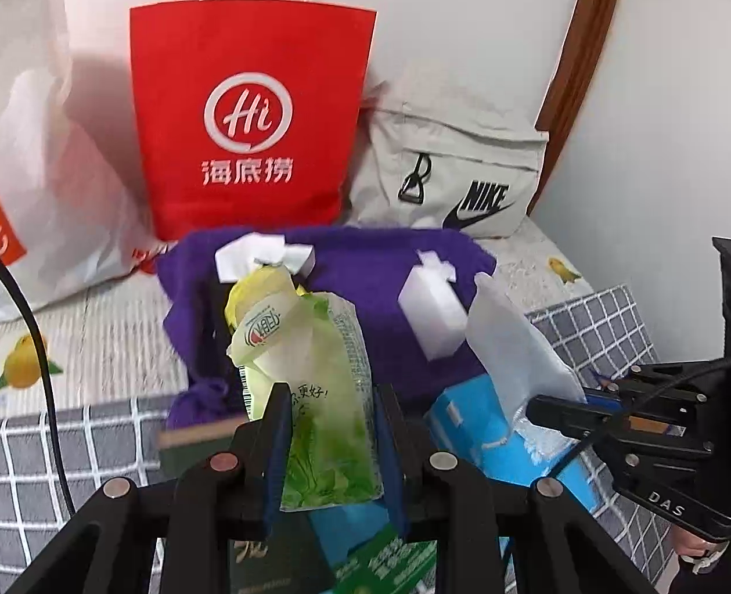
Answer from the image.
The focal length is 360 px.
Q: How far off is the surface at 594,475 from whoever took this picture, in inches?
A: Looks like 11.1 in.
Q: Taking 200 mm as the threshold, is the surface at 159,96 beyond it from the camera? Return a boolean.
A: true
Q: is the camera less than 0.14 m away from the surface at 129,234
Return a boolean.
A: false
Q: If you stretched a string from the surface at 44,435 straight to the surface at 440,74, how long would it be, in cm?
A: Roughly 67.6 cm in a straight line.
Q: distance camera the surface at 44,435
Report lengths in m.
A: It's 0.176 m away.
